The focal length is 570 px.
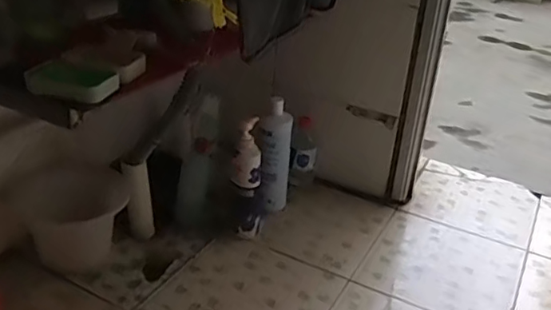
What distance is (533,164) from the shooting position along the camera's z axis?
1.910 meters

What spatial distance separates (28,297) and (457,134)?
1599 mm

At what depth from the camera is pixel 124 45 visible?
0.861m

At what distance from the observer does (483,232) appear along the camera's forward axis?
1298 millimetres

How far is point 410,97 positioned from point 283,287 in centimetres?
52.3

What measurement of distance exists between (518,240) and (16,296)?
1.054m

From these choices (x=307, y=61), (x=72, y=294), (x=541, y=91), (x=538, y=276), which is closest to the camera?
(x=72, y=294)

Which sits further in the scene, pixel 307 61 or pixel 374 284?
pixel 307 61

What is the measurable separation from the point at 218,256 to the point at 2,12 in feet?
1.987

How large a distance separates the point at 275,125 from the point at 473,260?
1.674 ft

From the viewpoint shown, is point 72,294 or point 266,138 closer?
point 72,294

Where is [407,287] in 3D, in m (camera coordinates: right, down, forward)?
(0.261, 0.261, 1.117)

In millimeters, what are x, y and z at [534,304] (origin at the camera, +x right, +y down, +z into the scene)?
(499, 289, 1091)

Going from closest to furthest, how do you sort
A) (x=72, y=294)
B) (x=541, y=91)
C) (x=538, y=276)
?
(x=72, y=294)
(x=538, y=276)
(x=541, y=91)

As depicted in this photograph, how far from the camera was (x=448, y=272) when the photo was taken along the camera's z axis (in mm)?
1161

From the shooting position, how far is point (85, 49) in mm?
825

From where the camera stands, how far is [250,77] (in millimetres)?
1345

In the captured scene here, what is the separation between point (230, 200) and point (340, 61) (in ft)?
1.321

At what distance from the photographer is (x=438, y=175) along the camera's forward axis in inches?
59.23

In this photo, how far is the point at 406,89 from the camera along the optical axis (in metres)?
1.282

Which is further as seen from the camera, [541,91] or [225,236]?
[541,91]

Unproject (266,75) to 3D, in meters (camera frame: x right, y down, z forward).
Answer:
(-0.022, -0.186, 1.328)

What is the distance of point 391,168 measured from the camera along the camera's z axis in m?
1.370
